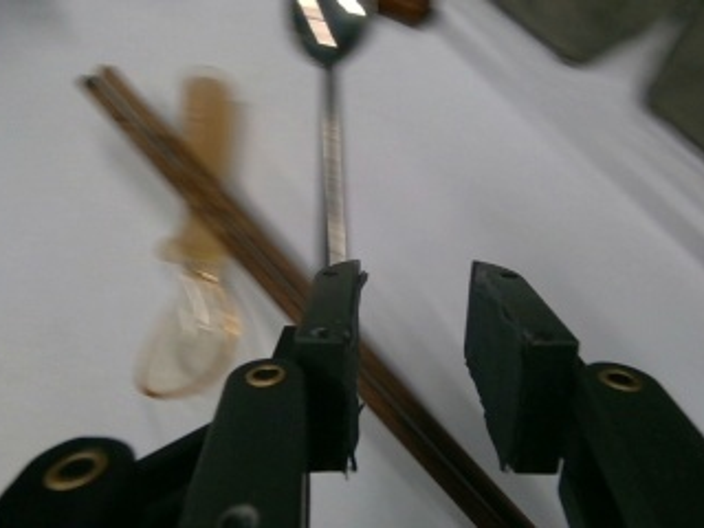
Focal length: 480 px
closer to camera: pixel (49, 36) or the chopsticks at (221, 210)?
The chopsticks at (221, 210)
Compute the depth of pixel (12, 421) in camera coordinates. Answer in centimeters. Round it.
15 centimeters
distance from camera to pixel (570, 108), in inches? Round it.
7 inches
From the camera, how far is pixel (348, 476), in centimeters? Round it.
13 centimeters
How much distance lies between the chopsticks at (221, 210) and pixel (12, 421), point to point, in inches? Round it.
4 inches
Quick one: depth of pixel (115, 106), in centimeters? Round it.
21 centimeters
